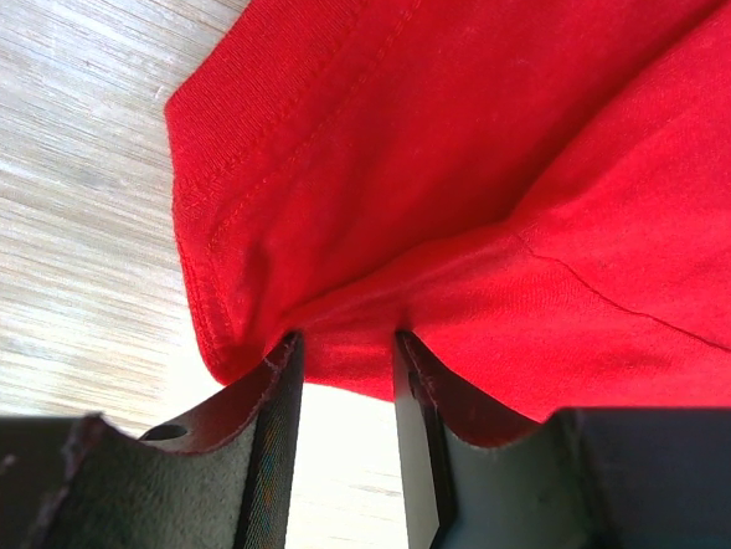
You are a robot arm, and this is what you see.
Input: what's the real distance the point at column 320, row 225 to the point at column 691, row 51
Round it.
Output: about 3 inches
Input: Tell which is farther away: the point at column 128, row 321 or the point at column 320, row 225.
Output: the point at column 128, row 321
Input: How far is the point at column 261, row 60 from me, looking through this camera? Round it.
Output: about 4 inches
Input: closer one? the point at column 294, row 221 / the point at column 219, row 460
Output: the point at column 219, row 460
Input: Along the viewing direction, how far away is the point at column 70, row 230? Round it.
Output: about 5 inches
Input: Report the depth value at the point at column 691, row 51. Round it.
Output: about 4 inches
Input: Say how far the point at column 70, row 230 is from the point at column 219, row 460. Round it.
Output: about 4 inches
